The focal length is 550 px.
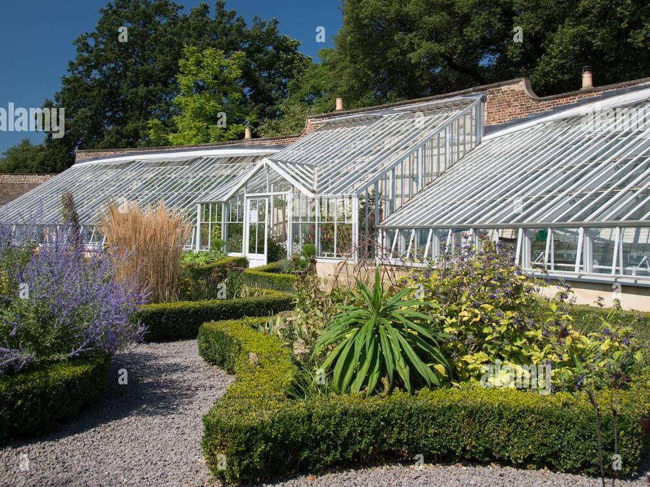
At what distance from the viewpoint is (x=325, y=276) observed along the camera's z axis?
553 inches

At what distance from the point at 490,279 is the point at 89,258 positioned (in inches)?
193

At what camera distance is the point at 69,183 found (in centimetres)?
2742

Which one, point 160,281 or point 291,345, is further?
point 160,281

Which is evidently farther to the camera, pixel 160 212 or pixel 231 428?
pixel 160 212

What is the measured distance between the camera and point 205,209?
19723mm

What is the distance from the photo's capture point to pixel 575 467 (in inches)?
161

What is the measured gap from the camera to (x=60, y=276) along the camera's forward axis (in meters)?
5.33

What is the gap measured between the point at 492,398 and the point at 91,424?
3.53 m

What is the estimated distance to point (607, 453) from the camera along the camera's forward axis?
13.0ft

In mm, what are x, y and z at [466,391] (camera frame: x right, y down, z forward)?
(1160, 1211, 4528)

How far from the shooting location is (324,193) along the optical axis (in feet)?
49.1

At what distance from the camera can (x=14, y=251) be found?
5.58 metres

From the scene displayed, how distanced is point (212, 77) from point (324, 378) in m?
34.0

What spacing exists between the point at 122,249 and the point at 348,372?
5.22 metres

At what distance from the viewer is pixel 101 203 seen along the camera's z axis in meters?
22.5

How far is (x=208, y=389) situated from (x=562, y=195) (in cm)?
810

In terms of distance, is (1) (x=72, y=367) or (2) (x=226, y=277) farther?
(2) (x=226, y=277)

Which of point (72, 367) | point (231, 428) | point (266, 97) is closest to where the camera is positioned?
point (231, 428)

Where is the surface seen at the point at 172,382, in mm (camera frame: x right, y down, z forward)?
(-1744, 1594, 6302)

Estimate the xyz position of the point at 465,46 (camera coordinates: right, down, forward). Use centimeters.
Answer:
(643, -906, 2515)

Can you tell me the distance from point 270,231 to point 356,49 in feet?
47.2

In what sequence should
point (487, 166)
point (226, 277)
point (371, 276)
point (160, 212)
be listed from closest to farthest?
point (371, 276) → point (160, 212) → point (226, 277) → point (487, 166)
